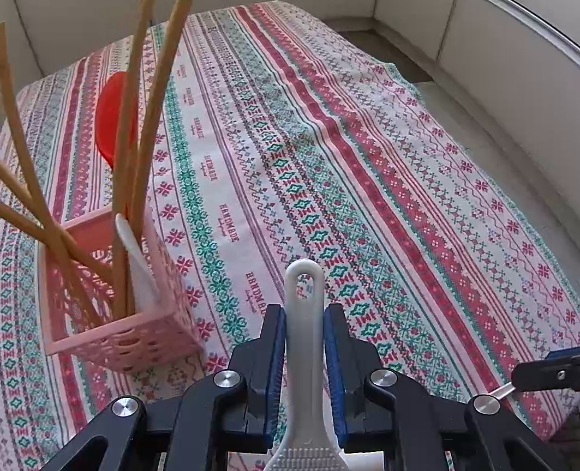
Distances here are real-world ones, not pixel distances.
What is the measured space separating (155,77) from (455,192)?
296 millimetres

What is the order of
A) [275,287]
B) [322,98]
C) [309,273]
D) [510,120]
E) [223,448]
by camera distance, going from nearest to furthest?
[223,448], [309,273], [275,287], [322,98], [510,120]

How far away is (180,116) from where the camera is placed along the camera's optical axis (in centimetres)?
37.5

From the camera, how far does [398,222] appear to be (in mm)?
296

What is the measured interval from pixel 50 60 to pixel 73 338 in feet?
3.574

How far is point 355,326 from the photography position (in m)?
0.246

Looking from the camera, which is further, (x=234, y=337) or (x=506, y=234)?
(x=506, y=234)

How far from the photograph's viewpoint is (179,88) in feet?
1.331

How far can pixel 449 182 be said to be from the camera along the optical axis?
32.1 cm

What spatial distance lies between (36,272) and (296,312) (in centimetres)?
28.0

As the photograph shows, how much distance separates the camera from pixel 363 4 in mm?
1013

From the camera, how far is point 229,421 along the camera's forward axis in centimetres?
6.9

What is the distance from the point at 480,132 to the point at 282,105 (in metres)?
0.755

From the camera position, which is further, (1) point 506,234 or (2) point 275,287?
(1) point 506,234

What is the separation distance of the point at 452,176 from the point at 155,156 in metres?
0.321

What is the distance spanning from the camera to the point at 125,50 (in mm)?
474

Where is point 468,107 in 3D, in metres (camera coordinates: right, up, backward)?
(0.543, 0.390, -0.868)

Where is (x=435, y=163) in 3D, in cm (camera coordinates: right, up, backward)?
(15.7, 7.8, -33.4)

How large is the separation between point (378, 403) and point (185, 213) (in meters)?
0.257

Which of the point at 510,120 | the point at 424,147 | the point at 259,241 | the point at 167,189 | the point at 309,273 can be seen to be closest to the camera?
the point at 309,273

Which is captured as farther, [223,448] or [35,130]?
[35,130]

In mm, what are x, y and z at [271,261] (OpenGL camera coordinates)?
(-15, -22, -273)

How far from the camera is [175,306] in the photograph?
150 mm
